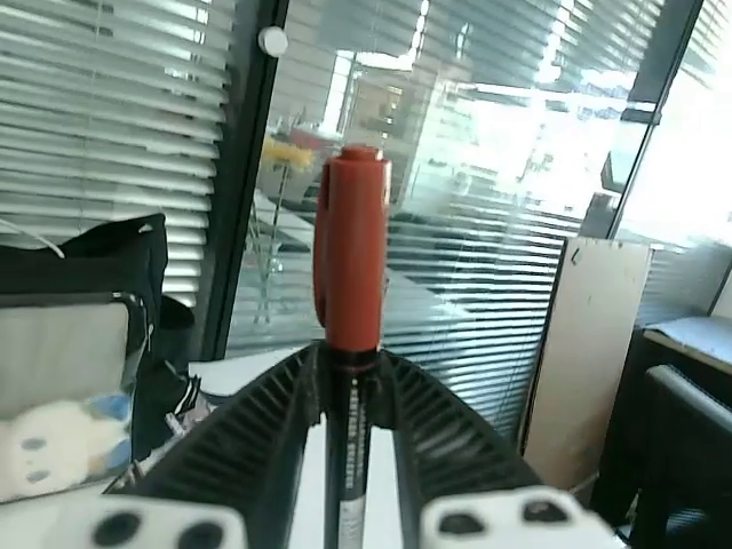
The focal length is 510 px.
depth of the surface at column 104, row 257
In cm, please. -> 43.7 centimetres
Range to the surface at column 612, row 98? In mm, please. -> 1002 millimetres
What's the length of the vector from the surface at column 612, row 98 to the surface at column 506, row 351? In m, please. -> 0.547 metres
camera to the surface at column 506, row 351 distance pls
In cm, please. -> 111.0 centimetres
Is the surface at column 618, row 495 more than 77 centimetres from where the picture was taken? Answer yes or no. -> yes
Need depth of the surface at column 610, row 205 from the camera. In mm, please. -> 1120 millimetres
